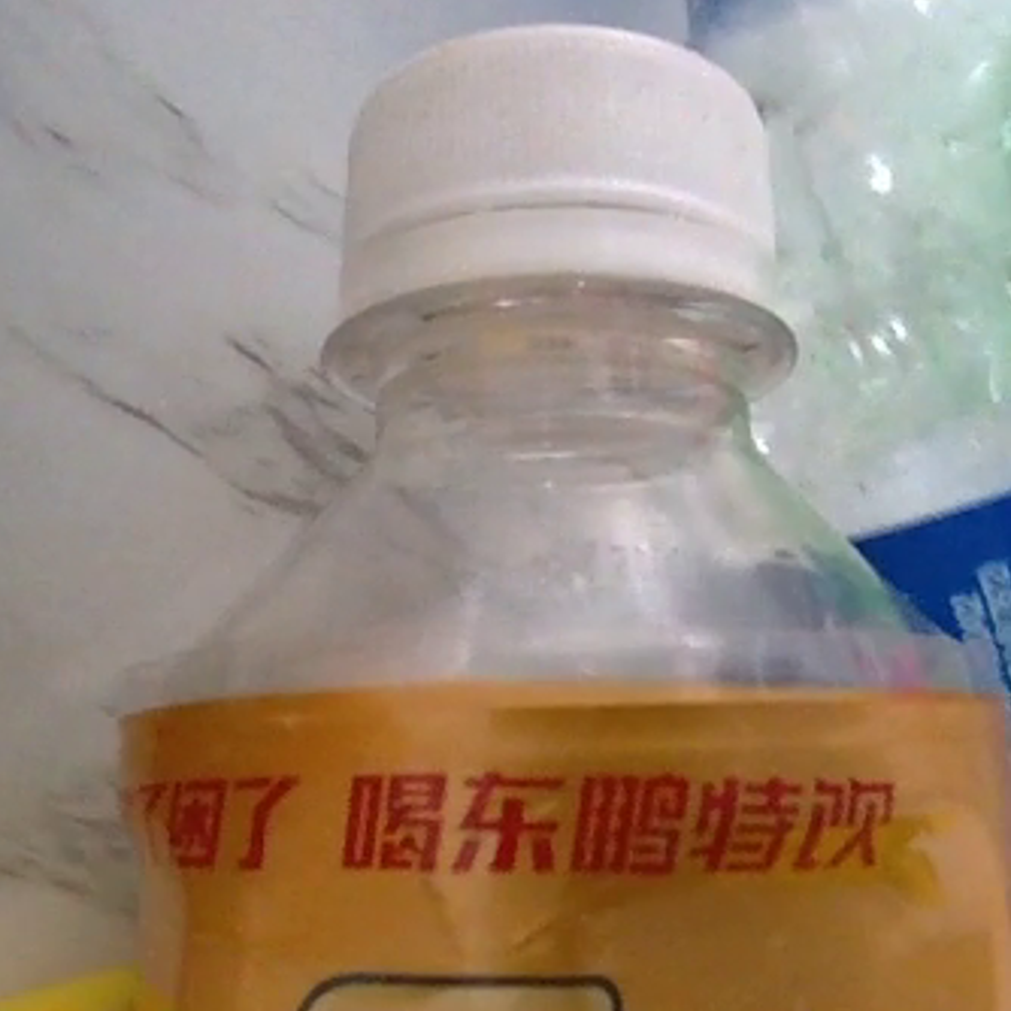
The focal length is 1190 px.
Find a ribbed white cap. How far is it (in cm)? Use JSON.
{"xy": [525, 152], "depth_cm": 7.4}
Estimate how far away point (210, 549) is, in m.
0.10
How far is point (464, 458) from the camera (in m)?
0.08
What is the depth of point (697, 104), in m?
0.08
